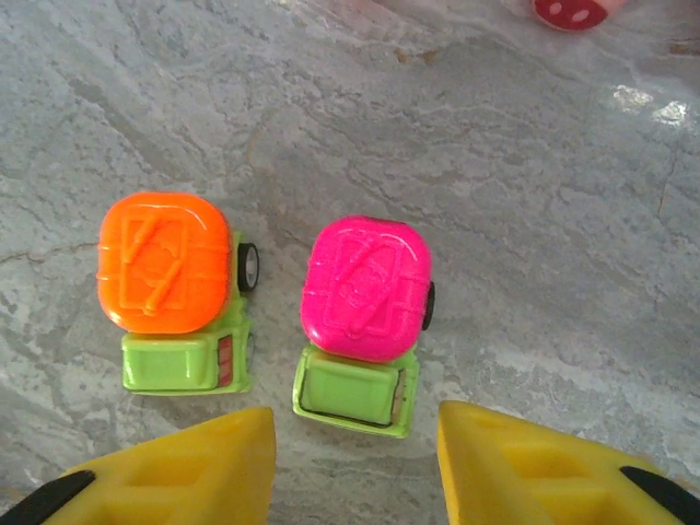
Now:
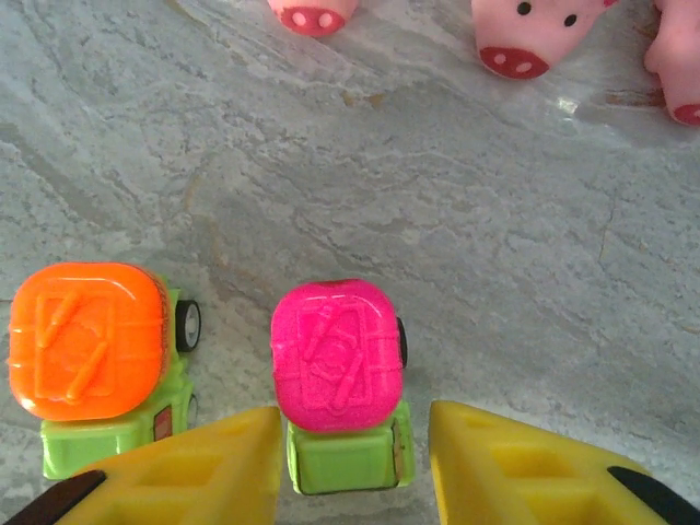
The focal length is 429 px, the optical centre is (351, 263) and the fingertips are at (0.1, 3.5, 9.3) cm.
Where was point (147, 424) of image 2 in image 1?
[212, 345]
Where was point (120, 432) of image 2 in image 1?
[190, 348]
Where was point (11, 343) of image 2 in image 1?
[100, 259]
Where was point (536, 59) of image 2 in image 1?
[593, 5]
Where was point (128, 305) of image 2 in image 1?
[199, 229]
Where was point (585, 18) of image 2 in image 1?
out of view
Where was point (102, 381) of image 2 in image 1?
[176, 296]
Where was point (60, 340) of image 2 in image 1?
[141, 257]
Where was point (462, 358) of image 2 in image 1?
[511, 309]
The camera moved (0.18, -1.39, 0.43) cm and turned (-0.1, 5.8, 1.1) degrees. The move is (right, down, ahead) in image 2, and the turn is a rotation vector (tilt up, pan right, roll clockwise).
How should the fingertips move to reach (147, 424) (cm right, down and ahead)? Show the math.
In image 1: (212, 345)
Lens distortion: small
Corrected for the turn = (212, 345) rotated by (0.1, -5.8, -1.1) degrees = (164, 351)
Disparity in y = 351 - 424 = -73 px
Pixels from centre = 351 - 263 = 88 px
Depth = (focal length * move down - pixels from centre * move ahead) / disparity = (429 * (-1.39) - 88 * 0.43) / (-73) = (-596.31 - 37.84) / (-73) = -634.15 / (-73) = 8.7 cm
Right of the camera = (x - centre x) * depth / focal length = (147 - 351) * 8.7 / 429 = -4.1 cm
Down from the camera = (y - centre y) * depth / focal length = (424 - 263) * 8.7 / 429 = 3.3 cm
From the fingertips = (right, down, depth) - fingertips = (-4.1, 3.3, 8.7) - (0.1, 3.5, 9.3) = (-4.2, -0.2, -0.6) cm
Between the fingers? maybe
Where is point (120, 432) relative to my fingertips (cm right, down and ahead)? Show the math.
In image 1: (190, 348)
Lens distortion: small
Corrected for the turn = (190, 348) rotated by (0.1, -5.8, -1.1) degrees = (140, 355)
Disparity in y = 355 - 432 = -77 px
Pixels from centre = 355 - 263 = 92 px
Depth = (focal length * move down - pixels from centre * move ahead) / disparity = (429 * (-1.39) - 92 * 0.43) / (-77) = (-596.31 - 39.56) / (-77) = -635.87 / (-77) = 8.3 cm
Right of the camera = (x - centre x) * depth / focal length = (120 - 351) * 8.3 / 429 = -4.5 cm
Down from the camera = (y - centre y) * depth / focal length = (432 - 263) * 8.3 / 429 = 3.3 cm
From the fingertips = (right, down, depth) - fingertips = (-4.5, 3.3, 8.3) - (0.1, 3.5, 9.3) = (-4.6, -0.2, -1.0) cm
Between the fingers? maybe
